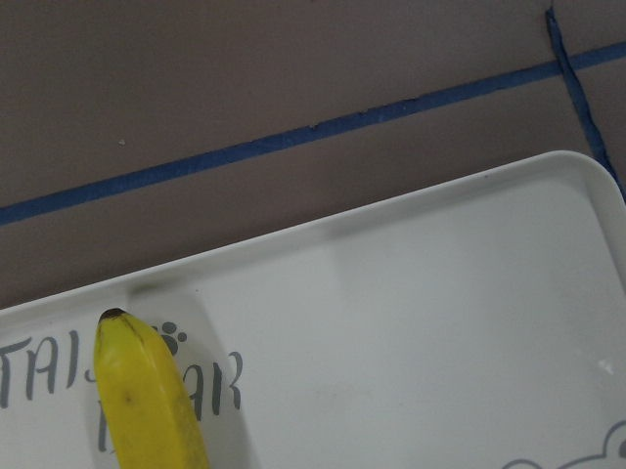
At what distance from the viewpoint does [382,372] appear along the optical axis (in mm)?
248

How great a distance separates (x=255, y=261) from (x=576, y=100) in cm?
22.2

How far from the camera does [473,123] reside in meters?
0.276

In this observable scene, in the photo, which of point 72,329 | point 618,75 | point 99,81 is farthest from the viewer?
point 618,75

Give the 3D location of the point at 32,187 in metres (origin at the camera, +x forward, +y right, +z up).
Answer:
(0.253, -0.157, 0.028)

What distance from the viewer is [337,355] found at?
0.814 ft

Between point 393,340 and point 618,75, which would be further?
point 618,75

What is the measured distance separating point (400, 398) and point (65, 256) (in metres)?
0.199

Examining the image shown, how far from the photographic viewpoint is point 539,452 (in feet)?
0.810

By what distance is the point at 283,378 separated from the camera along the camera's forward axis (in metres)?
0.245

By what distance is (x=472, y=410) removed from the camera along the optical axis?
24.8 cm

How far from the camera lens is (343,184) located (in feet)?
0.869

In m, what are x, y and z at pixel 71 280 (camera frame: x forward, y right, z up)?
(0.247, -0.131, -0.024)

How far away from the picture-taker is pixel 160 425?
207 mm

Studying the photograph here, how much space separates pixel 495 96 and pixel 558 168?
58 mm

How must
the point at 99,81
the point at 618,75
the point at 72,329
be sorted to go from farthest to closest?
the point at 618,75, the point at 99,81, the point at 72,329

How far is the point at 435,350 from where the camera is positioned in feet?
0.826

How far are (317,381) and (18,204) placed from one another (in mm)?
192

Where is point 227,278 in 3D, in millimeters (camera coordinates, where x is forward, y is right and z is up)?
(251, -47, -23)

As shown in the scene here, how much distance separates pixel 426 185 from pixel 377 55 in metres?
0.086

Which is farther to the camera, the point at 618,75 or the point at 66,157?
the point at 618,75

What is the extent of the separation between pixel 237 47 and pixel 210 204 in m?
0.098
